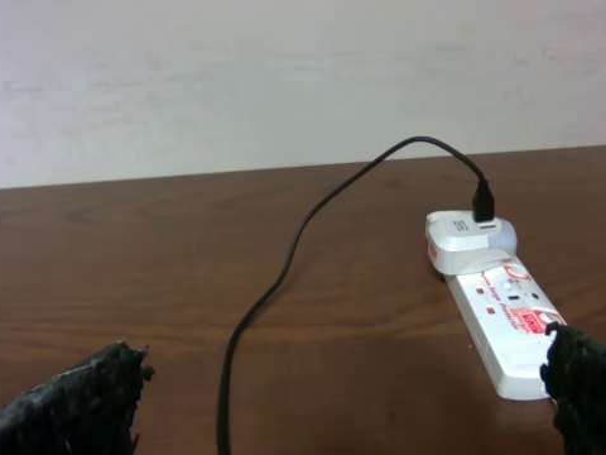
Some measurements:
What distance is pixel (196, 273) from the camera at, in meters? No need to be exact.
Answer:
approx. 0.42 meters
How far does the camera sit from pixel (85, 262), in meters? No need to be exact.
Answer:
approx. 0.46 meters
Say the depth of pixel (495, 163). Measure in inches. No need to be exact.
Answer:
approx. 22 inches
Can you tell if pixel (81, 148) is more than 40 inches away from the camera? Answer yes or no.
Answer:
no
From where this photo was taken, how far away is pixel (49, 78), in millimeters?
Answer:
approx. 571 millimeters
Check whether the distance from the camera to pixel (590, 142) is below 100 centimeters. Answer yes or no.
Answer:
yes
